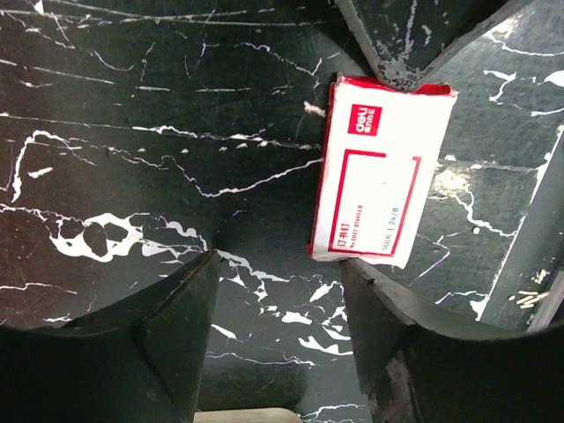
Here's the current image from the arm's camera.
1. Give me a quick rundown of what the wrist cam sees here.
A small red-and-white deli box with Chinese text lies on a dark, white-veined surface, with a dark angular object touching its top end. Two black gripper fingers reach in from the bottom of the frame. A few small pale bits are scattered at the right edge, and part of a beige object shows at the bottom.
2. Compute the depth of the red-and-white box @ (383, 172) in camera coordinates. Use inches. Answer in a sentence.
It's about 4.8in away.
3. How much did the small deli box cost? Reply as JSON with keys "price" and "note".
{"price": null, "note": "can't tell from the photo, no price is visible"}
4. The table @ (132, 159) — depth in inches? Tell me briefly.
Depth: 5.4in.
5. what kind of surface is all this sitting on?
Dark, marble-look surface with white veins
